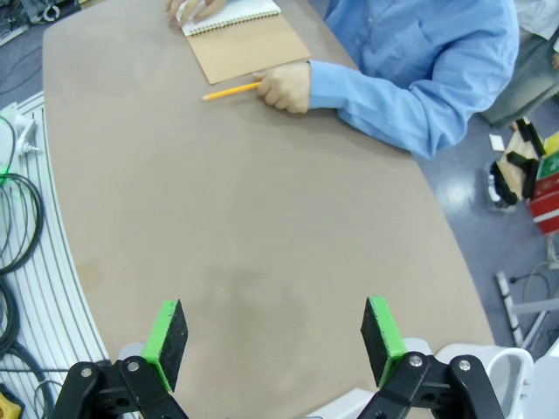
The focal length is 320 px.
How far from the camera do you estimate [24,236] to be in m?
0.515

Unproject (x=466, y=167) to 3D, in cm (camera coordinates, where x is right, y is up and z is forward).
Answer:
(111.8, 30.4, 164.8)

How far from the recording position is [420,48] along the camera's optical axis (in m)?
0.484

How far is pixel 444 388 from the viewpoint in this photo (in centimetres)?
8.1

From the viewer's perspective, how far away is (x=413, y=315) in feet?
1.529

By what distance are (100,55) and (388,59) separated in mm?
575

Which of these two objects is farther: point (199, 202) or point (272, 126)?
point (272, 126)

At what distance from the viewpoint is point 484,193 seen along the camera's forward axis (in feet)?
5.341

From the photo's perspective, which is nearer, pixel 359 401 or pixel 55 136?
pixel 359 401

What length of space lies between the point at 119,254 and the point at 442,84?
0.590m

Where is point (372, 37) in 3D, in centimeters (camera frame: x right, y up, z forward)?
(19.7, 38.3, 57.5)

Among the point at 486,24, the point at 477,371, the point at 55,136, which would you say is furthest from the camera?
the point at 55,136

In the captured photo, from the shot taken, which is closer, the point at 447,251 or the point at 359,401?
the point at 359,401

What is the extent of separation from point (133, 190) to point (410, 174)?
18.29 inches

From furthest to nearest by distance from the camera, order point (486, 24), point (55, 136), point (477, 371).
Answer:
point (55, 136) > point (486, 24) > point (477, 371)

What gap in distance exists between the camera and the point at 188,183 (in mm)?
464

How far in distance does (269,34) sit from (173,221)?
0.410m

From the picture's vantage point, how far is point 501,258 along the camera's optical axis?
154.9 centimetres

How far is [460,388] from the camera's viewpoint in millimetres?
74

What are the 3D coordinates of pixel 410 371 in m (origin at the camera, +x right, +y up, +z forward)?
(0.040, -0.046, 0.083)

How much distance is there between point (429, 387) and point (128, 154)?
500 millimetres

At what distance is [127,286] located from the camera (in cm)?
41.4

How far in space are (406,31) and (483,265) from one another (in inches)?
58.92
